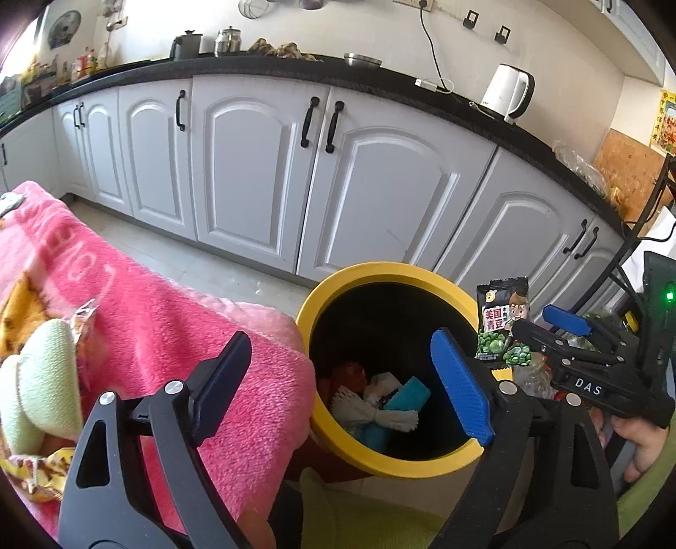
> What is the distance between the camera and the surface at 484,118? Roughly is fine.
Depth: 41 cm.
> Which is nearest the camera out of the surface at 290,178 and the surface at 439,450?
The surface at 439,450, I think.
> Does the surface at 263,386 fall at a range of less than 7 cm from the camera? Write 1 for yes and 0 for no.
0
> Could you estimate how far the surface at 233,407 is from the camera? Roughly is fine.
Maybe 14 cm.
